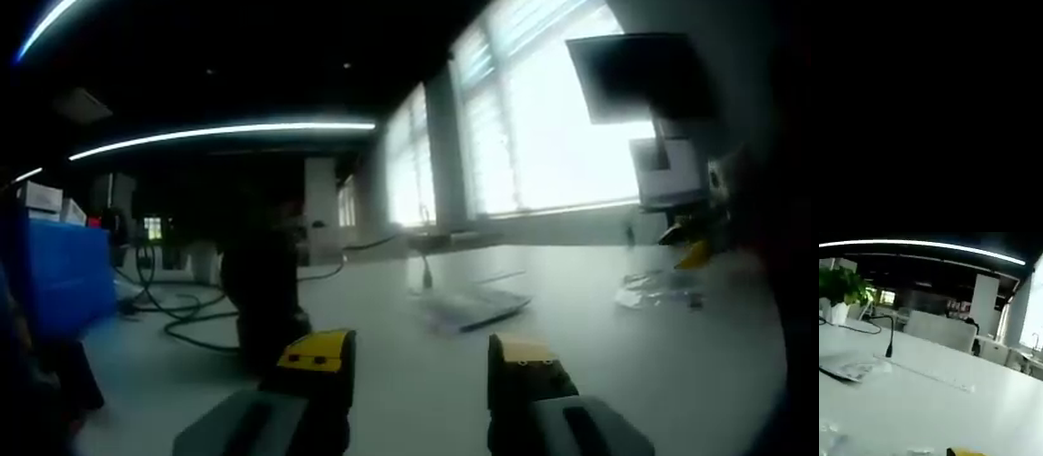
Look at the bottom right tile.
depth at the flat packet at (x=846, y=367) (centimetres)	34.7
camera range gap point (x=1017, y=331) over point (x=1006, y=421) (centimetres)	366.9
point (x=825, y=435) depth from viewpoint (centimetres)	17.0
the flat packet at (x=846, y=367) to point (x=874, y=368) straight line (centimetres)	6.0
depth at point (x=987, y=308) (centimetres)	506.3
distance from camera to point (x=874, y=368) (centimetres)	38.4
